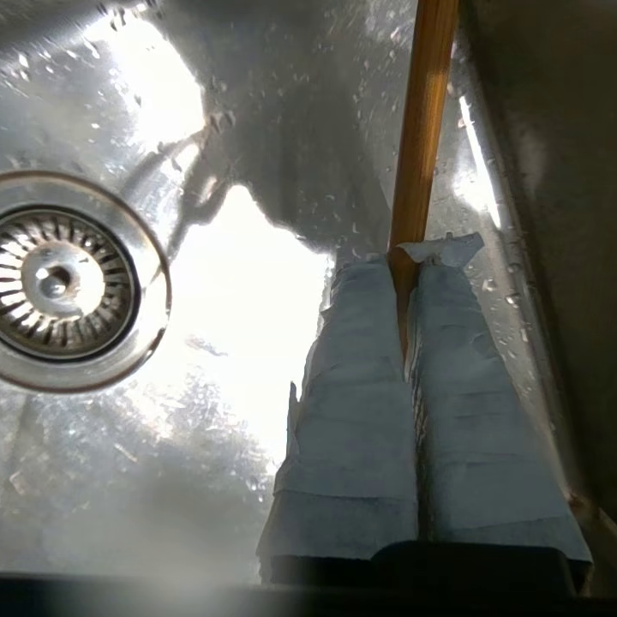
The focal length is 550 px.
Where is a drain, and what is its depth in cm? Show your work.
Position in the image: (45, 281)
Edge pixels: (45, 173), (45, 389)
Size in pixels = 389 - 173 = 216 px
True size ≈ 11.8 cm
Depth = focal length × true size / size in pixels = 550 × 11.8 / 216 = 30.0 cm
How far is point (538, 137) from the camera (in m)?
0.260
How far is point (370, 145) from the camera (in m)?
0.286
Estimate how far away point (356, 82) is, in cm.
27.7
